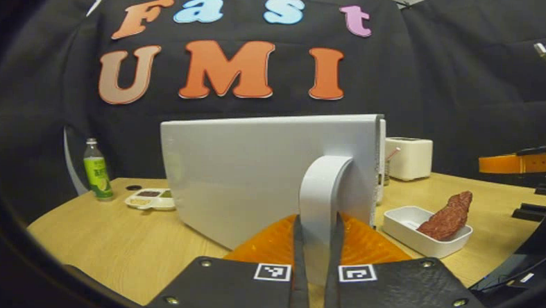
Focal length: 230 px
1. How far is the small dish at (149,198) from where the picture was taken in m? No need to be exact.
0.52
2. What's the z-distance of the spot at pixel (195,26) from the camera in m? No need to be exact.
0.78
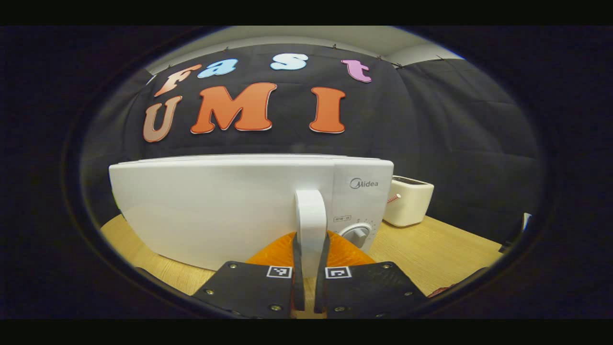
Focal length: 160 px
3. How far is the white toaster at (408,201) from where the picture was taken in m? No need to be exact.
0.31
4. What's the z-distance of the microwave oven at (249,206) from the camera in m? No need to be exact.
0.14
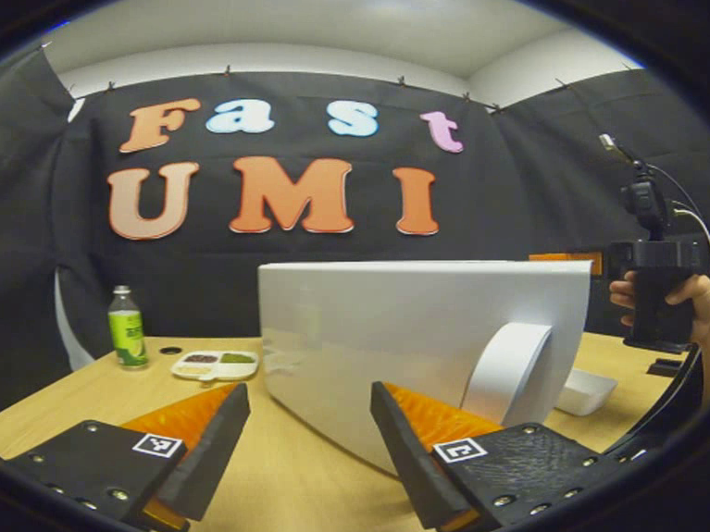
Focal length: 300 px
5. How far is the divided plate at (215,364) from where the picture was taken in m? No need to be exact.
0.49
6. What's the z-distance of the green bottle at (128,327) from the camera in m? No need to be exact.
0.39
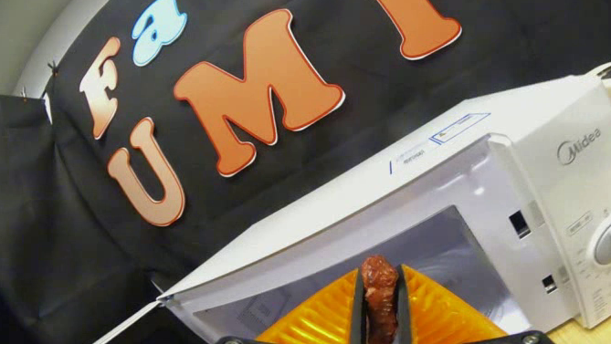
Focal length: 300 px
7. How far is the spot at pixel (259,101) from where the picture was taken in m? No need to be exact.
0.60
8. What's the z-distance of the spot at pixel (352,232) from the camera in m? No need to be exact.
0.18
